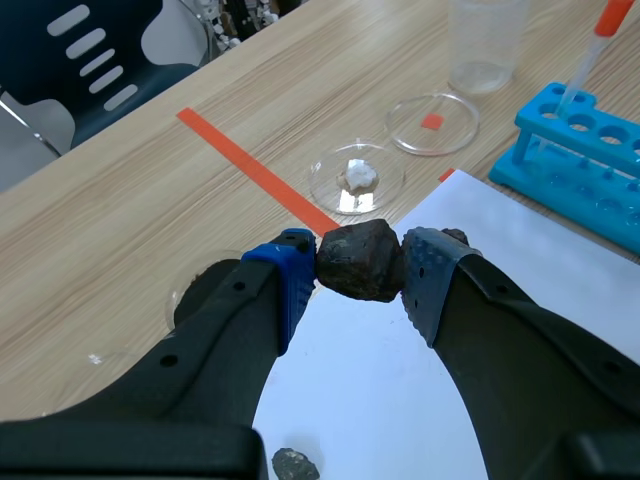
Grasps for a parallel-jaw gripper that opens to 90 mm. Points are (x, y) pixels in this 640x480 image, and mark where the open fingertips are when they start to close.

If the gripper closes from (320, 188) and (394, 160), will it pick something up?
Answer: Yes

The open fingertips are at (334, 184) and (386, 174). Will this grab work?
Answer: Yes

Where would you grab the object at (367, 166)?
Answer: [[333, 180], [386, 172]]

